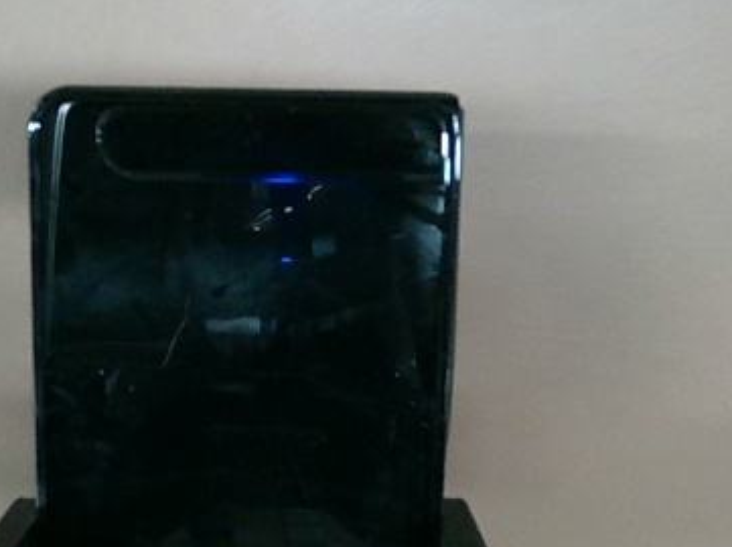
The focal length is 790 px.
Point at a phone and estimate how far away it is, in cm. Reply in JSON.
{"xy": [248, 248], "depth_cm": 13.3}
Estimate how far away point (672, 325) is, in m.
0.208
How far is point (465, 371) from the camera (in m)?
0.211
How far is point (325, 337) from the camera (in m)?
0.135
